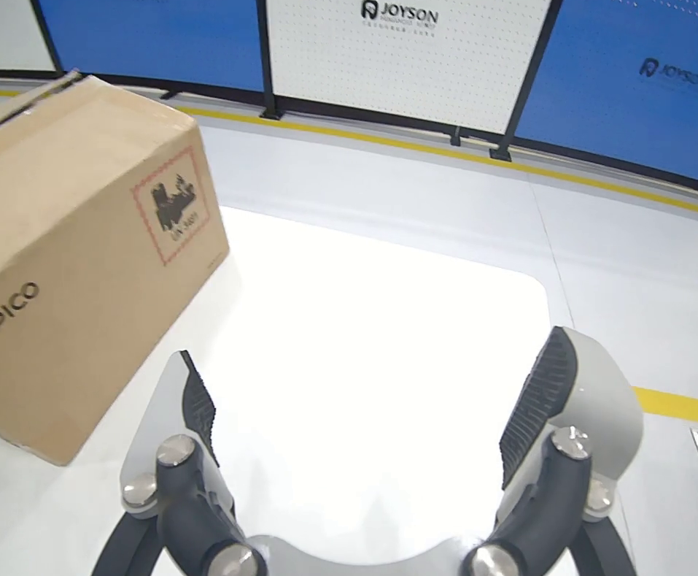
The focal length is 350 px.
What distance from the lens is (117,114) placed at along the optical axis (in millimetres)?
370

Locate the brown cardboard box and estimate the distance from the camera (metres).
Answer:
(63, 221), 0.261 metres

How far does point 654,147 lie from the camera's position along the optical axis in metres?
2.023

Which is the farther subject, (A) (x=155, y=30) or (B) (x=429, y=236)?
(A) (x=155, y=30)

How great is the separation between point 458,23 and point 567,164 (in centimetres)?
108.3

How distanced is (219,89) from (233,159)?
2.536ft

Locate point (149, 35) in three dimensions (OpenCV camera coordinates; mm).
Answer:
(-1221, -1530, 2257)

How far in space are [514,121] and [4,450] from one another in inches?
99.79

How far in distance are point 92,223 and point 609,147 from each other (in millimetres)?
2703

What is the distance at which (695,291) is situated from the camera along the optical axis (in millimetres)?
1463

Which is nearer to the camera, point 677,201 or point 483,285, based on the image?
point 483,285

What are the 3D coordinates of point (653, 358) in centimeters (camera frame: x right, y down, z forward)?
(115.4, 27.1, 119.6)

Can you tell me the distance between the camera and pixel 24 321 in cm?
24.5

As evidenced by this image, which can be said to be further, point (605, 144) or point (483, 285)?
point (605, 144)

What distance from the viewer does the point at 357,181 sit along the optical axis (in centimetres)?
190.1

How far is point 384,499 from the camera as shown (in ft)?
0.919

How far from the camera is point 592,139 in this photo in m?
2.086

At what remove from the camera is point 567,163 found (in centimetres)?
219.9
